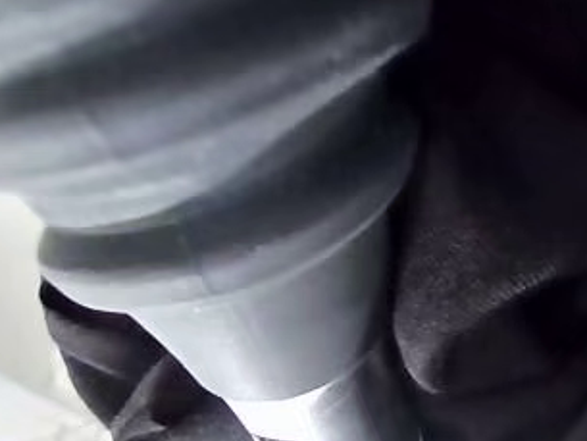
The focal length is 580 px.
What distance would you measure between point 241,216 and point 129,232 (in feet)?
0.042

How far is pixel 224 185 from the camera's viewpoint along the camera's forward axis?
6.4cm

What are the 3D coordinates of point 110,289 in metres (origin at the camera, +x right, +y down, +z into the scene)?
(-0.019, 0.008, 0.067)

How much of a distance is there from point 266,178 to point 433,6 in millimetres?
28

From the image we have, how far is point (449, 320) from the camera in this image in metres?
0.065

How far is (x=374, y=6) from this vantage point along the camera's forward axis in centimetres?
5.8

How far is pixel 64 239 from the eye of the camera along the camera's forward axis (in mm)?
70

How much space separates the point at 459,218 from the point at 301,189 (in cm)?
1.8

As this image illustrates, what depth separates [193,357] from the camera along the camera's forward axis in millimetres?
71

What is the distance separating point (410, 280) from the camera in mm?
67

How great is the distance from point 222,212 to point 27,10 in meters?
0.023

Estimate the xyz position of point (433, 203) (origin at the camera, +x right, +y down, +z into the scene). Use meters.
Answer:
(0.016, -0.002, 0.065)

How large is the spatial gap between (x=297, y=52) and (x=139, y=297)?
0.100 feet

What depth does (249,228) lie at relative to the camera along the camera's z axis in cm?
6.3

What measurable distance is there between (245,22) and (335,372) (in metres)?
0.039

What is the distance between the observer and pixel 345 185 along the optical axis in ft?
0.206

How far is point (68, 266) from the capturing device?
6.8 centimetres

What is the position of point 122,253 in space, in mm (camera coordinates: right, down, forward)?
(-18, 4, 66)
